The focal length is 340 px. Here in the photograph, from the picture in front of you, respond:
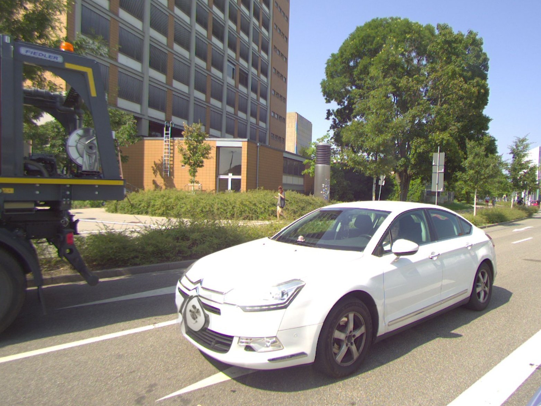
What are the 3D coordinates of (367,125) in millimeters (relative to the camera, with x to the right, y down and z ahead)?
(3849, -2949, 13363)

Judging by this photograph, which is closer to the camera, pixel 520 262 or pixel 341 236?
pixel 341 236

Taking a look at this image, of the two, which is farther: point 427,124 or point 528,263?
point 427,124

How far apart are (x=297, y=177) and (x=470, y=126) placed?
56.4 ft

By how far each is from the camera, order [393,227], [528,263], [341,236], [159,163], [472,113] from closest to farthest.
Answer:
1. [393,227]
2. [341,236]
3. [528,263]
4. [159,163]
5. [472,113]

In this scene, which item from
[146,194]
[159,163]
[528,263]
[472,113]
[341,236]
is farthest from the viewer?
[472,113]

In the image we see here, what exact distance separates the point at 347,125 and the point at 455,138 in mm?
21620

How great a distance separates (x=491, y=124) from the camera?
30429mm

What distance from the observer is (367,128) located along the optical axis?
44.0ft

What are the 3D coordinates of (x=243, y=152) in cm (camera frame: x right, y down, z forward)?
(-192, -352, 2532)

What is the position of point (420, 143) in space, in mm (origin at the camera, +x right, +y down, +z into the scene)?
(12852, -4872, 28719)

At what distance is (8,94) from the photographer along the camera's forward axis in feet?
16.7

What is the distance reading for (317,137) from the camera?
81.3 feet

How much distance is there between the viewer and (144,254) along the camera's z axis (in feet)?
24.3

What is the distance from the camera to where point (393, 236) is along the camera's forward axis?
4.14 meters

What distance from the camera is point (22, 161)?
5442mm

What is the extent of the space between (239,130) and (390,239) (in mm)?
45820

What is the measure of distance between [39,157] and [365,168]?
34.7 ft

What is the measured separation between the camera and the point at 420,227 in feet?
13.4

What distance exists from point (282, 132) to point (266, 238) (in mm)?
60088

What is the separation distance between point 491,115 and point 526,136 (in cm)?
348

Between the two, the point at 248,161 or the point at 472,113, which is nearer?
the point at 248,161

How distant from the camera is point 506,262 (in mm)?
7913
